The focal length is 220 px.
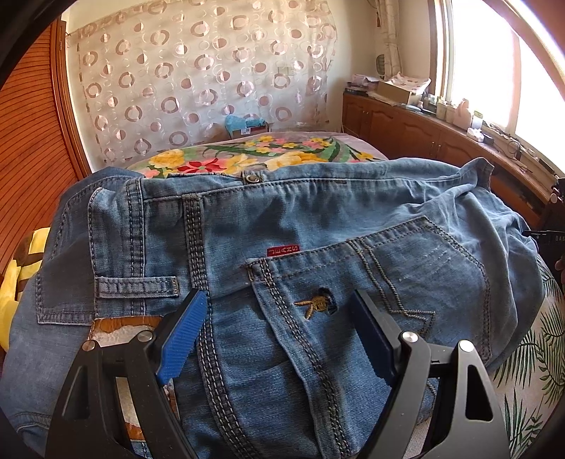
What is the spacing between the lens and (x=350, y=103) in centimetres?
164.9

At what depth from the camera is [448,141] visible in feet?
2.997

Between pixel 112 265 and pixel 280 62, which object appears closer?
pixel 112 265

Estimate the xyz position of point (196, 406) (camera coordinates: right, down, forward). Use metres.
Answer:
(-0.036, 0.075, 0.070)

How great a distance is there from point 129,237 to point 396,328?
13.9 cm

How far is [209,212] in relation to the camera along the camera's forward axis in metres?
0.121

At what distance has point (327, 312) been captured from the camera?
4.01 inches

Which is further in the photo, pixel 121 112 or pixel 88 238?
pixel 121 112

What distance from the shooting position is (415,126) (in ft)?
3.685

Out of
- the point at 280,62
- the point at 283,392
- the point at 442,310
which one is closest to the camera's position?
the point at 283,392

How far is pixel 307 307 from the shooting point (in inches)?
4.05

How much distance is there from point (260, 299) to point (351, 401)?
67 mm

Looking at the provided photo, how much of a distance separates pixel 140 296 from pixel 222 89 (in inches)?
71.48

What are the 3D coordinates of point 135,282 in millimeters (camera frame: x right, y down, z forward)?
(-78, 25, 100)

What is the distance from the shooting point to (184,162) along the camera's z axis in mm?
931

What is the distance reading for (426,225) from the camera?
134mm

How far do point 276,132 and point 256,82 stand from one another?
692 millimetres
